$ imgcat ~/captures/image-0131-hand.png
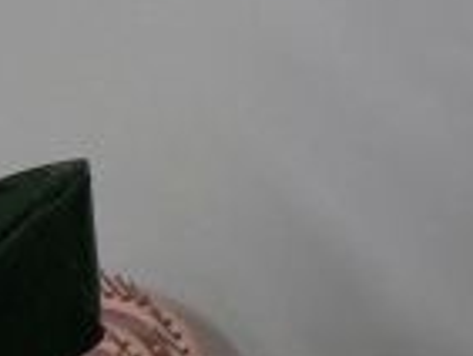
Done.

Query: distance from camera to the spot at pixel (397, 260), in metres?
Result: 0.178 metres.
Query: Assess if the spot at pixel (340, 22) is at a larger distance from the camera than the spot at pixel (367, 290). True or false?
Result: True.
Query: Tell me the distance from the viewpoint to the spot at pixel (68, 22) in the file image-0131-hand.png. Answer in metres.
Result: 0.240 metres.
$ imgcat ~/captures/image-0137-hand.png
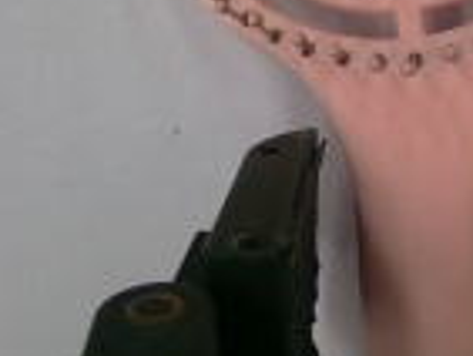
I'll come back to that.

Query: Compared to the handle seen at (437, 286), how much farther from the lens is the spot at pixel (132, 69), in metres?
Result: 0.037 metres.
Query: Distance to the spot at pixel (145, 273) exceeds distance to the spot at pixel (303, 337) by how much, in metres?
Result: 0.046 metres.
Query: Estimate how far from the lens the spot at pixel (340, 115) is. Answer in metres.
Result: 0.091 metres.
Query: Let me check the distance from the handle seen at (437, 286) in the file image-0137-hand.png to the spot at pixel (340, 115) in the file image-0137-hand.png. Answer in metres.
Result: 0.024 metres.
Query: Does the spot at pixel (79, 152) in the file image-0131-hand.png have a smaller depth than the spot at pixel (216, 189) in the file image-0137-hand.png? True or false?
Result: False.
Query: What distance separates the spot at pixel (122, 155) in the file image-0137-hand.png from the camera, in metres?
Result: 0.122 metres.
